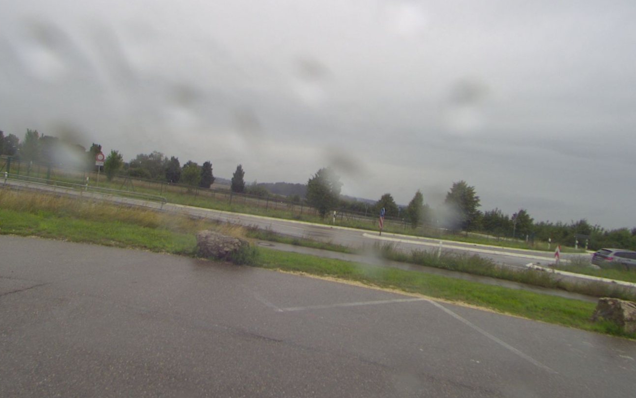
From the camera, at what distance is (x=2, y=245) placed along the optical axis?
23.8 feet

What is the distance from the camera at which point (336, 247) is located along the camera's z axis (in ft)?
73.4

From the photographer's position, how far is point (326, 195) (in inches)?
1686

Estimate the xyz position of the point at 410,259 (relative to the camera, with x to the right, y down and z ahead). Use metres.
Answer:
(3.97, 2.52, 21.78)

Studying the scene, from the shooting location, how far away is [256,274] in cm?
803

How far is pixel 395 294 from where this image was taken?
8.14 m

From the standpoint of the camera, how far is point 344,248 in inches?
869

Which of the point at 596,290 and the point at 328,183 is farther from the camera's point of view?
the point at 328,183

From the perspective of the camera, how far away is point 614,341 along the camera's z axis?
7260mm

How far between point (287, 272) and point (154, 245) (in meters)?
2.75

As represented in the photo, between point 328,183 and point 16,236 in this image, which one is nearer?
point 16,236

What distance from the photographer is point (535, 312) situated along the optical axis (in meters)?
8.37

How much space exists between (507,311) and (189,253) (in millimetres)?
5511

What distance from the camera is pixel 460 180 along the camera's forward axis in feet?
172

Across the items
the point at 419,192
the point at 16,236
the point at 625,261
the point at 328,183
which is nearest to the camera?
the point at 16,236

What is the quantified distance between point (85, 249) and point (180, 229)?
4.00 meters

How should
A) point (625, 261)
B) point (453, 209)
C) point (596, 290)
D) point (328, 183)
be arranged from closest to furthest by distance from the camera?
1. point (596, 290)
2. point (625, 261)
3. point (328, 183)
4. point (453, 209)

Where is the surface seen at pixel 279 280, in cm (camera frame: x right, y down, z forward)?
(-63, 126, 780)

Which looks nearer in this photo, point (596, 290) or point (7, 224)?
point (7, 224)

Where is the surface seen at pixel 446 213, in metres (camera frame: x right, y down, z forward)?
(13.40, 1.48, 53.06)

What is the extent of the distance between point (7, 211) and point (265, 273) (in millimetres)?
6581

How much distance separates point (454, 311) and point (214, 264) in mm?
3949

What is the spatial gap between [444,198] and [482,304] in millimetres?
45549
